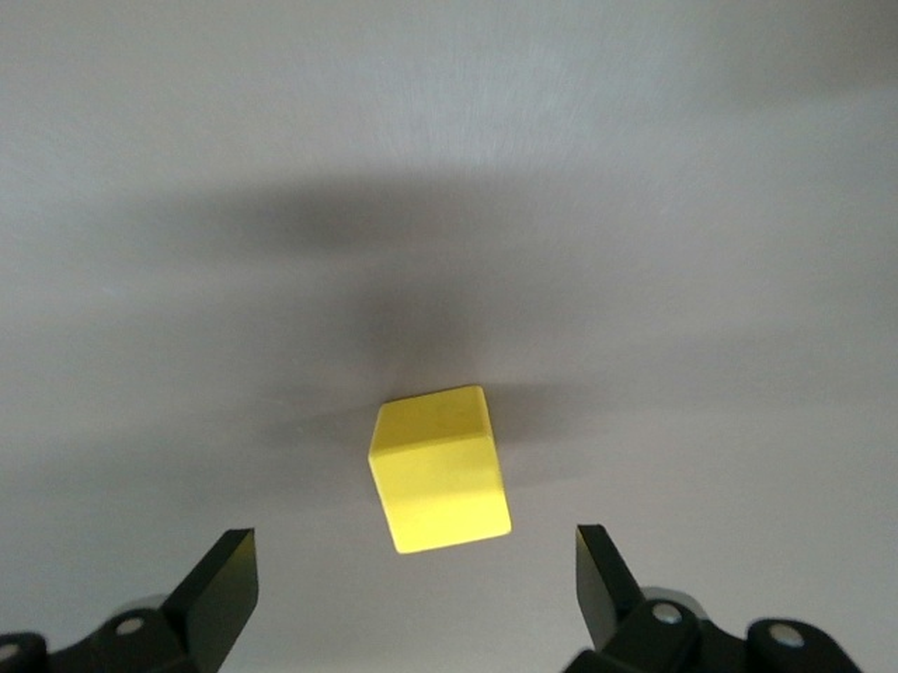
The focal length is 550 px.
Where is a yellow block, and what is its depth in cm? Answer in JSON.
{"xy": [438, 470], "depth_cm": 21.7}
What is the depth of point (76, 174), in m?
0.228
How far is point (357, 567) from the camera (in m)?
0.290
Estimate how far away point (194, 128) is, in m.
0.224
